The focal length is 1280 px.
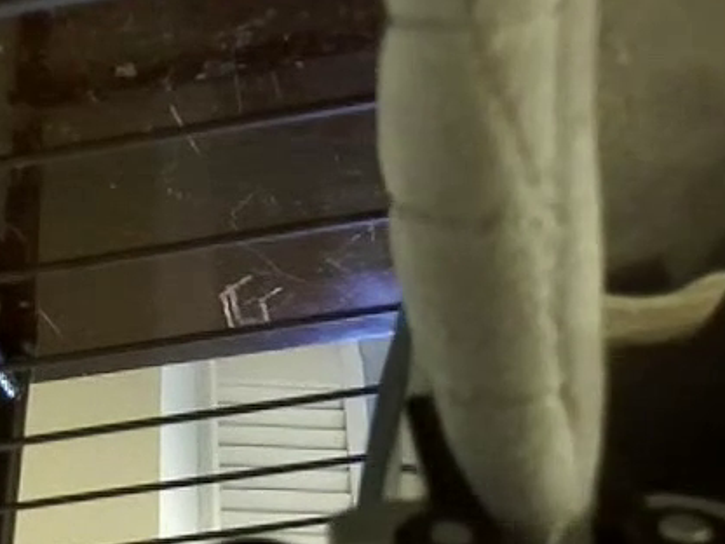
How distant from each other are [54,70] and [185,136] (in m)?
0.046

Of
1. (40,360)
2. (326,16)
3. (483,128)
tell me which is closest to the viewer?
(483,128)

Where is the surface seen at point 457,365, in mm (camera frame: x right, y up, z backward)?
(10, -10, -131)

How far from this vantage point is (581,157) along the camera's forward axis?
125mm

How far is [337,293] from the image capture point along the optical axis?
494 mm

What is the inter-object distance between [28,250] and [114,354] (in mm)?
71

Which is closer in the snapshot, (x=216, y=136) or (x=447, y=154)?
(x=447, y=154)

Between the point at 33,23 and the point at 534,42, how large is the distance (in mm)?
293

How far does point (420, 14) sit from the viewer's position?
119mm

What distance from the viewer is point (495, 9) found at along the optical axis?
0.384ft

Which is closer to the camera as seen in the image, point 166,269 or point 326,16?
point 326,16

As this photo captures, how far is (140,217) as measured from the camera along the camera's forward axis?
45.2cm

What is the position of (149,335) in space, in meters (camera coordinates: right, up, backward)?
(-0.086, -0.026, -0.507)

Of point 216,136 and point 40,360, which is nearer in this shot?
point 216,136

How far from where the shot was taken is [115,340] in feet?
1.663

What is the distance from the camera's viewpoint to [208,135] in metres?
0.422

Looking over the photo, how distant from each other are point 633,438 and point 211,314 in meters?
0.342

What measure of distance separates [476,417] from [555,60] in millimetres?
37

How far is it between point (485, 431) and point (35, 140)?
32.0cm

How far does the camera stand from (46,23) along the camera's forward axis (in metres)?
0.383

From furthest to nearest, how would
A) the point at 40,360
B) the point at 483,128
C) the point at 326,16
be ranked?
1. the point at 40,360
2. the point at 326,16
3. the point at 483,128

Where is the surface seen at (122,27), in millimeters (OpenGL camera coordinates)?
(-73, 74, -386)

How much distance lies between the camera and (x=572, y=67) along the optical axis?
12.2 cm
